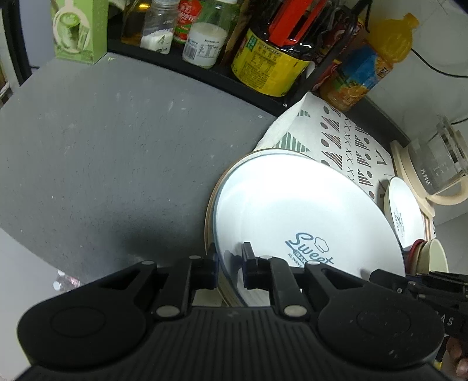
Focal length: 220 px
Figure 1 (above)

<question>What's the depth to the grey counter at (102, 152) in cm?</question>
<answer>Roughly 20.5 cm.</answer>
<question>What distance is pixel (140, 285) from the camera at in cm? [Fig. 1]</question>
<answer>Roughly 7.1 cm.</answer>
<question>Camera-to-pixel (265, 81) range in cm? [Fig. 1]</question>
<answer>Roughly 27.1 cm.</answer>
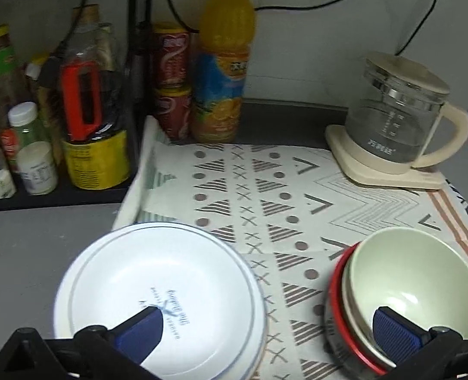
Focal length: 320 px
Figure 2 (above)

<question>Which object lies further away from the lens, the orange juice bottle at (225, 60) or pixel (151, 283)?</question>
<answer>The orange juice bottle at (225, 60).</answer>
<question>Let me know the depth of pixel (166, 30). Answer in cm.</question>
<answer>Roughly 43.4 cm.</answer>
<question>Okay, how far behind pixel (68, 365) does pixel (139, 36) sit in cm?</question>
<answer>Roughly 32.6 cm.</answer>
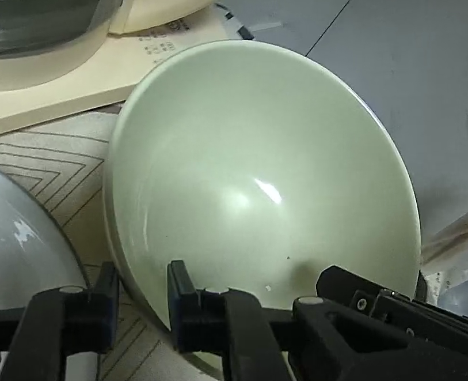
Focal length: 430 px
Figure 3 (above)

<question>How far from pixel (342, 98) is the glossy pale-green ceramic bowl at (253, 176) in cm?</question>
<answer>Roughly 6.2 cm.</answer>
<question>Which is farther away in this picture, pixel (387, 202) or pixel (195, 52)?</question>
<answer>Pixel (387, 202).</answer>
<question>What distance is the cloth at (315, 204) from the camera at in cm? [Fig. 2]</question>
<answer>Roughly 47.0 cm.</answer>
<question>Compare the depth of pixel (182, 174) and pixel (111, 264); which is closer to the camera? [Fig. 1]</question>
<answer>Pixel (111, 264).</answer>
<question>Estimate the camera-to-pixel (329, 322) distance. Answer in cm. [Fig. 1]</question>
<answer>Roughly 5.1 cm.</answer>
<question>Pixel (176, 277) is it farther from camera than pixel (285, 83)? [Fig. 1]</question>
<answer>No.</answer>
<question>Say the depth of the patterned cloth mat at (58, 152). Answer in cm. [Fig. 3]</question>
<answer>Roughly 22.7 cm.</answer>
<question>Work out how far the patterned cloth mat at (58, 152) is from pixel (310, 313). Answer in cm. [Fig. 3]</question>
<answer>Roughly 18.2 cm.</answer>
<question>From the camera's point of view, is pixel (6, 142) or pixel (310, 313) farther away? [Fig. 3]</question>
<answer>Pixel (6, 142).</answer>
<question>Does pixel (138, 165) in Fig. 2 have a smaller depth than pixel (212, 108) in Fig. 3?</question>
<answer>No.</answer>
